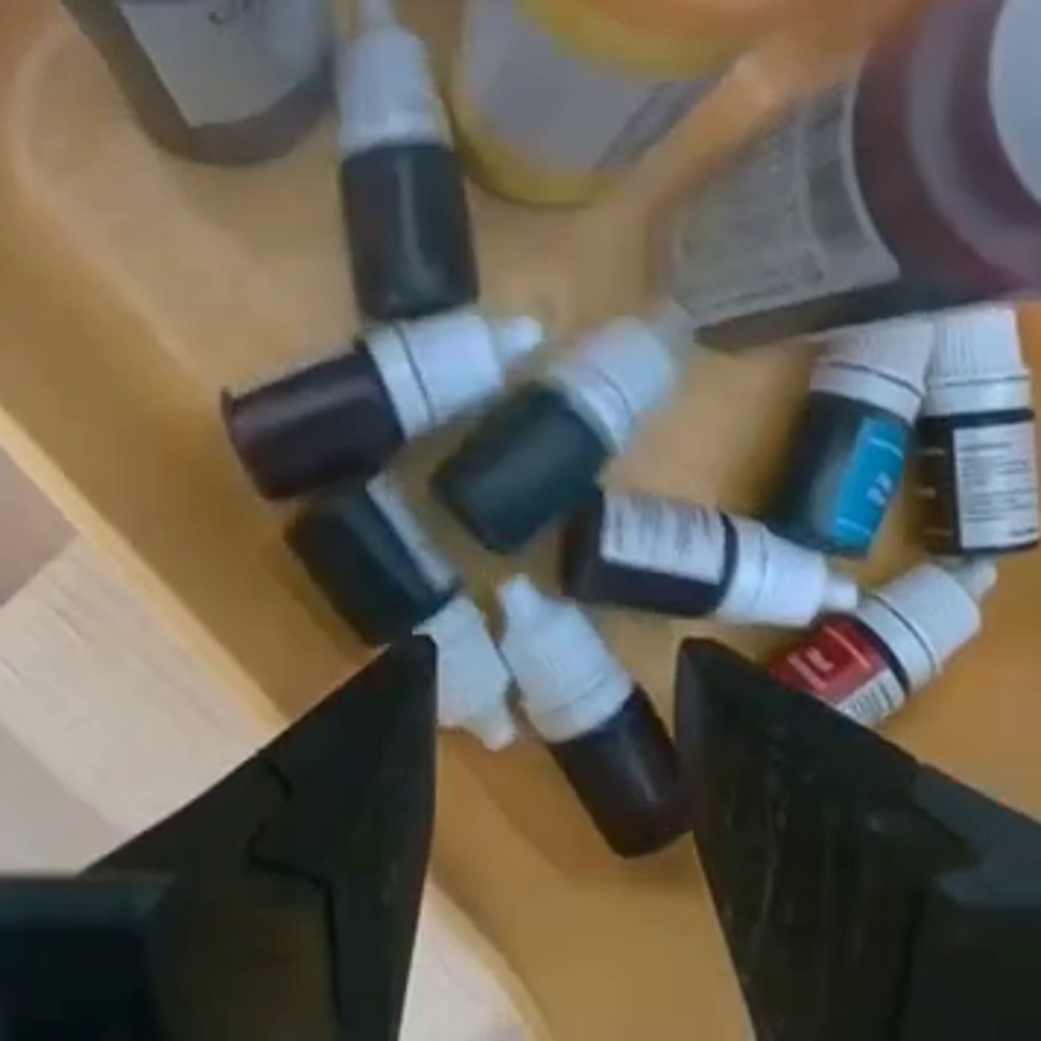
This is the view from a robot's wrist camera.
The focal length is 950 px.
### What's the span of the tiny dark food coloring bottle @ x=662, y=557 along its longest direction? In cm, please. Digits only.
4.8

### I'd like to know the width of the tiny dark food coloring bottle @ x=662, y=557. In cm, please. Digits only.
1.6

### Estimate the actual length of the small bottle @ x=323, y=425. In cm, please. Digits only.
5.0

### What's the actual width across the small bottle @ x=323, y=425? In cm, please. Digits only.
1.7

